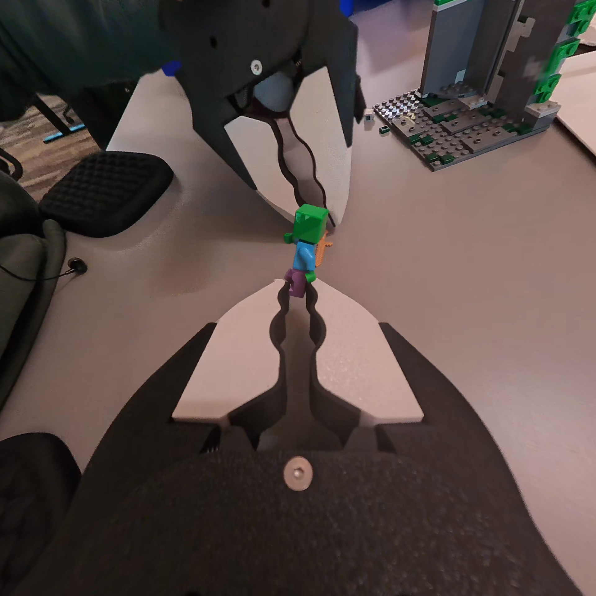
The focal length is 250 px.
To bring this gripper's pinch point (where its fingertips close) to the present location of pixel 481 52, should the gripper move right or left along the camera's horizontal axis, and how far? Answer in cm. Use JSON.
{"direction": "right", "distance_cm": 16.2}

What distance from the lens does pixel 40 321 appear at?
229 mm

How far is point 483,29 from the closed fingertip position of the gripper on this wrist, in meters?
0.28

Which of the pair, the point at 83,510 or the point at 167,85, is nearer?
the point at 83,510

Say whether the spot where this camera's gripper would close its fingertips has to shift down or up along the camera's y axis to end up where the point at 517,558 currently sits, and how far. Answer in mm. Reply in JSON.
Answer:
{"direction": "down", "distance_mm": 50}

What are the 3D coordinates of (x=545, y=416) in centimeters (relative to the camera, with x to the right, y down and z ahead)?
(11.8, 5.6, 11.9)

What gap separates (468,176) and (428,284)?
109mm

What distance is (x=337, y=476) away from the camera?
49mm

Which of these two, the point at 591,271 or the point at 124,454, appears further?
the point at 591,271

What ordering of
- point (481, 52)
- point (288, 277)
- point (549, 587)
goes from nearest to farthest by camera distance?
point (549, 587) < point (288, 277) < point (481, 52)

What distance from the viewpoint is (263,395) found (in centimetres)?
6.8

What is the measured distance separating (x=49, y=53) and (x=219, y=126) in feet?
0.58

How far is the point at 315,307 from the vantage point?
10.4 cm

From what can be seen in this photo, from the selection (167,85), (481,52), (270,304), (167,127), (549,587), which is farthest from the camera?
(167,85)

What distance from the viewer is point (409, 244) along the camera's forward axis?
18.3 centimetres

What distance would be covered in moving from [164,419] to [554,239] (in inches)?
9.05

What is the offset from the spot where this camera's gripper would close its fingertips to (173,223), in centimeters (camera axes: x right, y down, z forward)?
(-12.9, -6.9, 11.6)

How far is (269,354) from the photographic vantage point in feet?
0.27

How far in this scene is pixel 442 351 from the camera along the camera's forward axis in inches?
5.62

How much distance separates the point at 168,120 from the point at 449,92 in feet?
1.29

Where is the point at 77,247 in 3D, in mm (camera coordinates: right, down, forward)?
(-246, -56, 278)

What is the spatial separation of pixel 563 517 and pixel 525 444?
0.084ft

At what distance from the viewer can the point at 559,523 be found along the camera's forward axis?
0.10m

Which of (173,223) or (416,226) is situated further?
(173,223)

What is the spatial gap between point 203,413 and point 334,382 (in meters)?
0.04

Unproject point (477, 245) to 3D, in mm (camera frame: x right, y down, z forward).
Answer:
(122, -36, 170)

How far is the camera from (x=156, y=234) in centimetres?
25.7
